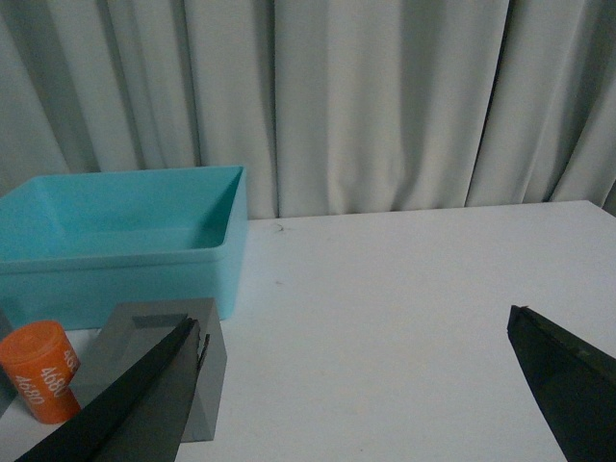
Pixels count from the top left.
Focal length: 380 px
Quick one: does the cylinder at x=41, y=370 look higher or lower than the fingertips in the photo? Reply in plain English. The cylinder at x=41, y=370 is lower in the photo.
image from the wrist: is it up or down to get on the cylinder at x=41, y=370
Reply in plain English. To face the cylinder at x=41, y=370 head-on, the arm should shift in its camera frame down.
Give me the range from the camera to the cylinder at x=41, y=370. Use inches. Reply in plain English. The scene depth at the cylinder at x=41, y=370 is 12.1 inches.
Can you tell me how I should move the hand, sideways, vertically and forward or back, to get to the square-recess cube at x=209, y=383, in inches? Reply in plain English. The fingertips will meet the square-recess cube at x=209, y=383 after a gripper-frame move of 3.6 inches left, 7.8 inches down and 5.5 inches forward.
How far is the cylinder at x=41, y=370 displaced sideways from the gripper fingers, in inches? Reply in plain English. The side offset from the fingertips to the cylinder at x=41, y=370 works out to 8.8 inches left.
